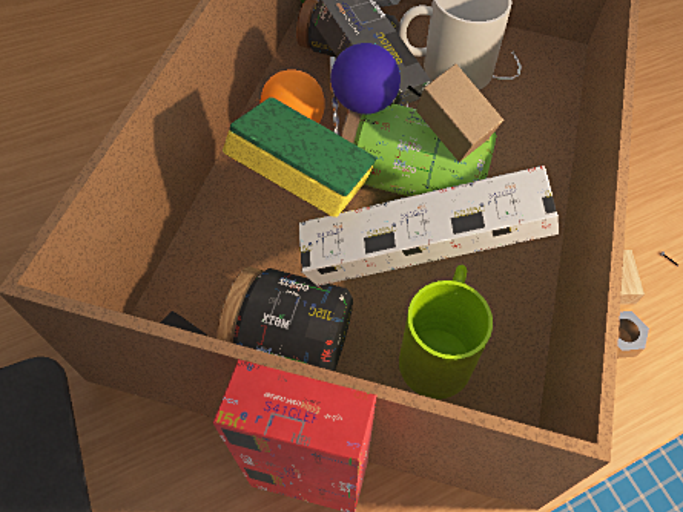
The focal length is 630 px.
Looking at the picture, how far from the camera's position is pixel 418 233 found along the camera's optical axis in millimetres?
480

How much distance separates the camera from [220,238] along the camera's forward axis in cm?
64.7

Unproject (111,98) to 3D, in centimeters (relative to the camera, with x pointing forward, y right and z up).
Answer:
(74.8, -26.5, 18.3)

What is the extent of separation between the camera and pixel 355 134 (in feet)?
2.019

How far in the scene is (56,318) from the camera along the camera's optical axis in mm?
443

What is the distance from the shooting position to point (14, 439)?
0.543 m

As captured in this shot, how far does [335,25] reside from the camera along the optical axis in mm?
676

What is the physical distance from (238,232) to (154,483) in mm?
243

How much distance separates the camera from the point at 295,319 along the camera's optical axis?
508 mm

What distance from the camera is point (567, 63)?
78.0cm

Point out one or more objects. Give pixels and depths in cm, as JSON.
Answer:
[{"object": "mug", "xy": [458, 34], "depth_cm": 67.6}, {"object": "sponge", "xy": [300, 155], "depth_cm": 50.0}]

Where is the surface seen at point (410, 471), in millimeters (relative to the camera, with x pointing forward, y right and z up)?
(525, 58, -177)
